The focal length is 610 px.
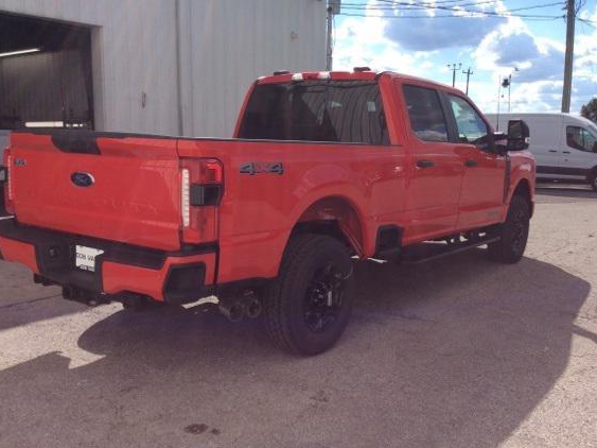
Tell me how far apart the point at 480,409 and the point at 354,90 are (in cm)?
287

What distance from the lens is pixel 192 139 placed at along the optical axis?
3219 millimetres

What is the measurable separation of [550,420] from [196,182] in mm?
2362

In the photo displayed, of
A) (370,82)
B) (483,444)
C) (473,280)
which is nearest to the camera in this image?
(483,444)

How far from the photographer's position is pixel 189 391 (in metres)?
3.70

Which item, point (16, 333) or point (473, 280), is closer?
point (16, 333)

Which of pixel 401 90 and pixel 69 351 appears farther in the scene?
pixel 401 90

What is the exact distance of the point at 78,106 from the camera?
1337cm

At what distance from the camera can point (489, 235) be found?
6852 mm

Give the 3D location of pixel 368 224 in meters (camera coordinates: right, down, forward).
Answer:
(0.53, 0.00, 4.57)

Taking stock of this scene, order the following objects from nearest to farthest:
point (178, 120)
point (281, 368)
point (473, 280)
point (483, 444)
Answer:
point (483, 444) < point (281, 368) < point (473, 280) < point (178, 120)

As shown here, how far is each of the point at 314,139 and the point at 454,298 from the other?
6.70 ft

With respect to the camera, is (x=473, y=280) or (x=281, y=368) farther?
(x=473, y=280)

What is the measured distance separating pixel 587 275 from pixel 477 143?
87.4 inches

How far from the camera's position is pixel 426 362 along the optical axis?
4204mm

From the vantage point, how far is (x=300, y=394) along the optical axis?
3.68 metres

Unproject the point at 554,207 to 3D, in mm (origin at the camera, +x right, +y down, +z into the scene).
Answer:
(5816, -374, 13749)

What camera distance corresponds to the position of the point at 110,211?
3.62 m

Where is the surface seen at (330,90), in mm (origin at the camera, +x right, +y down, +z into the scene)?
(282, -1179, 5376)

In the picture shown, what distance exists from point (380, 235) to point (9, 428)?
9.30 feet

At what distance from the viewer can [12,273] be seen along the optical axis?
6463 mm

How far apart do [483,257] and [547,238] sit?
92.0 inches

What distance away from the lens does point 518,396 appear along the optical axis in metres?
3.69
